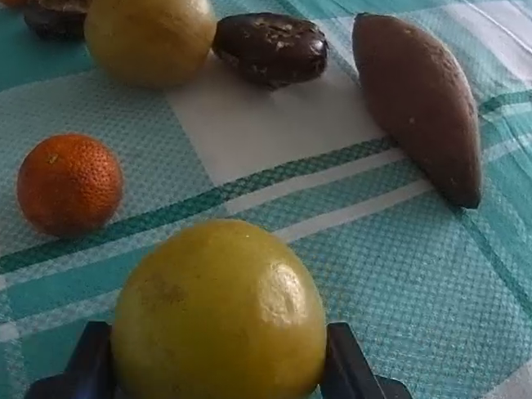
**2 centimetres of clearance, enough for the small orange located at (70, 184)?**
Nope

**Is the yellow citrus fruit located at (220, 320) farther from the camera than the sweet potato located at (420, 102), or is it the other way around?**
the sweet potato

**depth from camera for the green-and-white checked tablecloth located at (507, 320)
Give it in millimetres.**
About 142 millimetres from the camera.

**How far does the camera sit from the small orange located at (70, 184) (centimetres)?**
It's 13.7 centimetres away.

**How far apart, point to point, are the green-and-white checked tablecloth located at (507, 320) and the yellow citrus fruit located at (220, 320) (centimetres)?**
My estimate is 10.6 centimetres.

